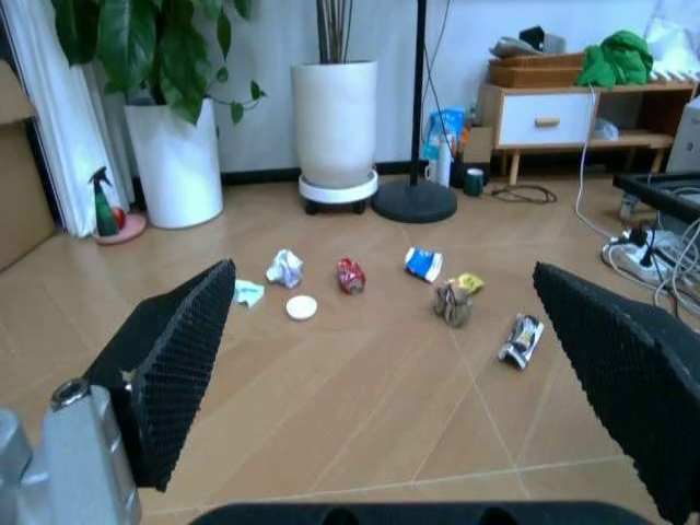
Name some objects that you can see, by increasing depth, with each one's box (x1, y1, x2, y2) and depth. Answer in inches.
- silver snack wrapper: [498, 314, 544, 370]; 35.9 in
- white round lid: [285, 295, 317, 320]; 42.2 in
- yellow wrapper: [448, 273, 485, 294]; 44.6 in
- crushed red can: [337, 258, 366, 295]; 44.7 in
- crumpled white paper: [266, 249, 304, 289]; 46.0 in
- blue and white wrapper: [405, 246, 443, 283]; 47.3 in
- white plant pot: [292, 61, 377, 189]; 57.9 in
- green spray bottle: [89, 166, 119, 236]; 58.1 in
- white plant pot: [125, 98, 223, 229]; 59.3 in
- green cloth: [576, 31, 653, 88]; 68.6 in
- wooden cabinet: [479, 83, 697, 184]; 69.4 in

